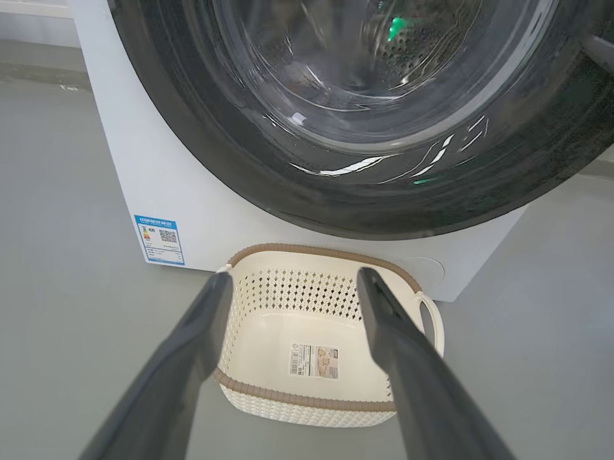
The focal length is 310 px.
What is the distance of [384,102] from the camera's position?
36.0cm

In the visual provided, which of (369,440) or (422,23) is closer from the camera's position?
(422,23)

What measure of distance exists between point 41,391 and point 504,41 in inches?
27.53

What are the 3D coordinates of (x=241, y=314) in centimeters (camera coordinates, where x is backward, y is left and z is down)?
(-49.8, 10.5, 13.6)

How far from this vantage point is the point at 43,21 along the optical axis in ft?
3.006

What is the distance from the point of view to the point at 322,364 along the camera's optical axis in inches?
18.93

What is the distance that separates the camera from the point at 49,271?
1.743ft

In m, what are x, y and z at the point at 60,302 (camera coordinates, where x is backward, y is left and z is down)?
(-0.495, 0.402, 0.119)

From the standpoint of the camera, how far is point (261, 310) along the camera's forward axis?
0.528 metres

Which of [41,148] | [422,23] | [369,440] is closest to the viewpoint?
[422,23]

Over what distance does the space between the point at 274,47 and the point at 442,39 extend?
178 millimetres

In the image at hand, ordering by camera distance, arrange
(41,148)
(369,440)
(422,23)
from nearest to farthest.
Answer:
(422,23) < (369,440) < (41,148)

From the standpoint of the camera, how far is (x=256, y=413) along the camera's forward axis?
1.182ft

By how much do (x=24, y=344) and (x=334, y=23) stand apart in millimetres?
599

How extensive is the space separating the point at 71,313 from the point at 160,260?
0.153 metres

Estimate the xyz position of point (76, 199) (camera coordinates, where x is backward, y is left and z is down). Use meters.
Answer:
(-0.660, 0.503, -0.067)

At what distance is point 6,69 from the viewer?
0.891 metres

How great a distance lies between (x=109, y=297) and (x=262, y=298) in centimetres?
25.9

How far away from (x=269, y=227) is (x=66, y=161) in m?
0.596

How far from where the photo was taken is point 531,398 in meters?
0.492

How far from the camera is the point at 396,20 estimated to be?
313 millimetres

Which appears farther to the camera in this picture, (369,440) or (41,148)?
(41,148)
